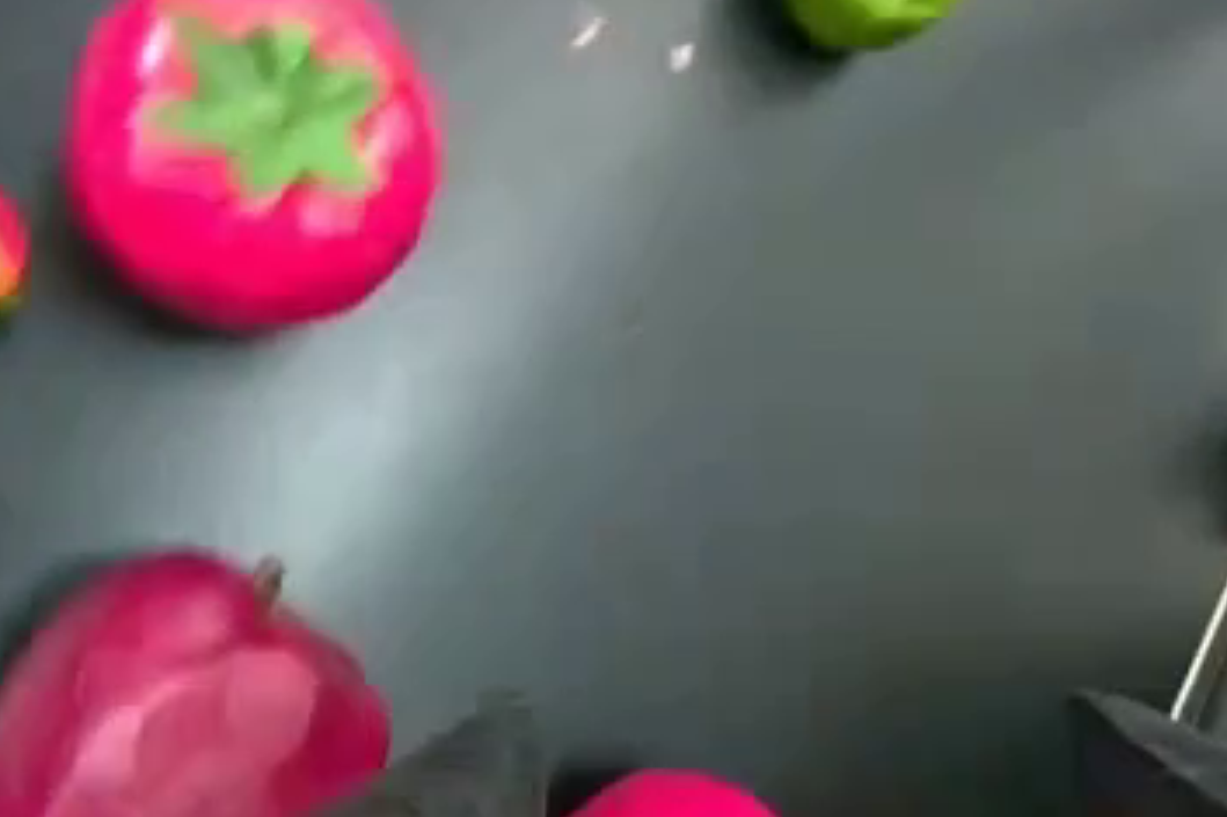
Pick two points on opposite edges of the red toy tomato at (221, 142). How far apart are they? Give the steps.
Actual size ≈ 6.4 cm
Edge pixels: (67, 142), (436, 142)
Size in the image = 436 - 67 = 369 px
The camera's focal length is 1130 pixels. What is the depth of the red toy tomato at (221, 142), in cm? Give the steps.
Depth = focal length * actual size / size in the image = 1130 * 6.4 / 369 = 19.6 cm
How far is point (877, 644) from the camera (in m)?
0.354
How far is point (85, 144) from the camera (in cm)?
19.4
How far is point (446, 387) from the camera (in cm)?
28.0
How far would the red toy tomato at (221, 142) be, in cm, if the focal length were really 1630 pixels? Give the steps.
Depth = focal length * actual size / size in the image = 1630 * 6.4 / 369 = 28.3 cm
